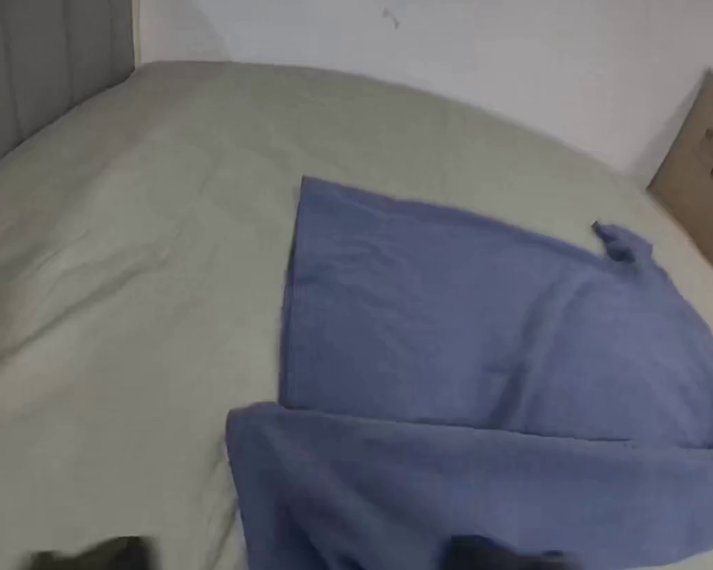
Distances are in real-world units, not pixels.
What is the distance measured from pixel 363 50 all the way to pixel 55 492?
3.330 ft

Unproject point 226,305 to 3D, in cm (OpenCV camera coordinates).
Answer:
(-8.7, 1.2, 25.6)

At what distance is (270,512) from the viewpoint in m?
0.159

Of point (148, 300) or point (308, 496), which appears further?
point (148, 300)

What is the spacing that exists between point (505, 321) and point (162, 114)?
1.757 feet

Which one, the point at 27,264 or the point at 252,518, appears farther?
the point at 27,264

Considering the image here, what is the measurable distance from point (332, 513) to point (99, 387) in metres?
0.148

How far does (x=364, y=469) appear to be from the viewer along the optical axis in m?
0.183

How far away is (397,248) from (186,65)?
0.785 metres

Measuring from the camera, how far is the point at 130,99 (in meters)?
0.573

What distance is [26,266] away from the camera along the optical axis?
243 millimetres

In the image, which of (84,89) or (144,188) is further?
(84,89)

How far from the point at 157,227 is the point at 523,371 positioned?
315 millimetres

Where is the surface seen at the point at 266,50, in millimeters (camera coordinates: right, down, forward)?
(-190, -584, 856)

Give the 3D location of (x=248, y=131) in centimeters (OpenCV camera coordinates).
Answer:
(-13.4, -21.0, 49.5)

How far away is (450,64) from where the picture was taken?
89.9cm

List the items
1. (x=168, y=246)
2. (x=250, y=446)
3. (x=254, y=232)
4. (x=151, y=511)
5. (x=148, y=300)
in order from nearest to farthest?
1. (x=151, y=511)
2. (x=250, y=446)
3. (x=148, y=300)
4. (x=168, y=246)
5. (x=254, y=232)

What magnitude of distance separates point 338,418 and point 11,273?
0.278m

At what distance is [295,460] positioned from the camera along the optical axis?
0.583ft

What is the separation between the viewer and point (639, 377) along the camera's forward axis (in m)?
0.328

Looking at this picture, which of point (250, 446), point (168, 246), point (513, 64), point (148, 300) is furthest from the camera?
point (513, 64)

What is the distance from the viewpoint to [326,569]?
145mm

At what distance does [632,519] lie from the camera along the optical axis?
20.3 centimetres
